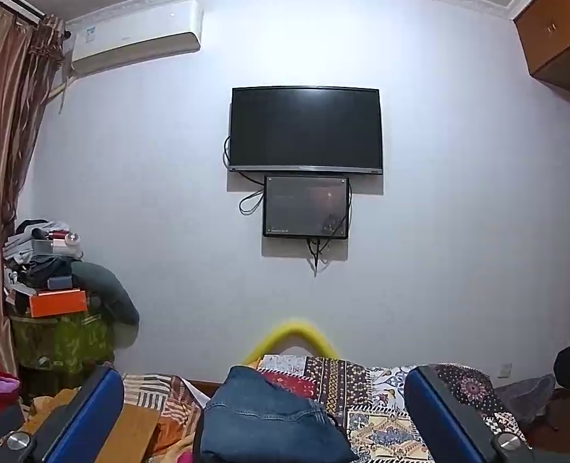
Now determine: the spot at pixel (502, 427) or the dark television seen at (306, 128), which is farther from the camera?
=> The dark television seen at (306, 128).
Now determine: the green-covered stand seen at (62, 343) or the yellow curved tube seen at (294, 329), which is farther from the camera?
=> The yellow curved tube.
Depth reading at the smaller screen seen at (306, 207)?
=> 1.52 m.
Can you tell how far the spot at pixel (488, 181) is from the camera?
=> 1.53 m.
Compute the depth of the air conditioner seen at (137, 38) in camera coordinates.
=> 1.53 m.
How far does the spot at pixel (427, 297) lie from the point of view of this shot?
=> 1.55 m.
How far back from the lens is the spot at pixel (13, 251)?
=> 1.36 m.
